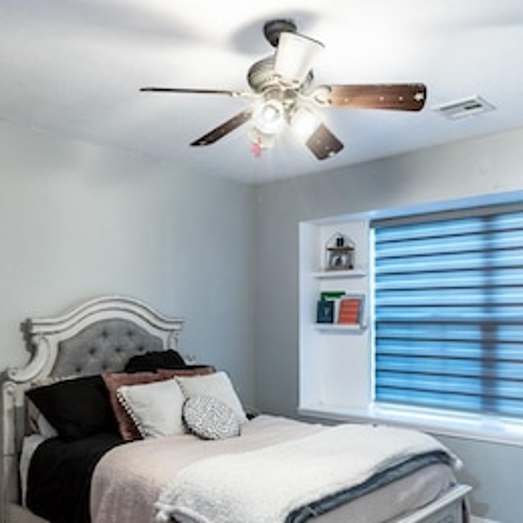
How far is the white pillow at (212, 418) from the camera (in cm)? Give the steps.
Endpoints: (182, 419), (241, 419)
Real span ≈ 30.8 cm
Apparent span = 241 − 182 = 59 px
Focal length ≈ 560 px
Distance from the camera = focal length × real span / apparent span = 560 × 30.8 / 59 = 292.3 cm
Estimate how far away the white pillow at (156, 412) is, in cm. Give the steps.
Endpoints: (118, 399), (185, 399)
Real span ≈ 35.7 cm
Apparent span = 185 − 118 = 67 px
Distance from the camera = focal length × real span / apparent span = 560 × 35.7 / 67 = 298.4 cm
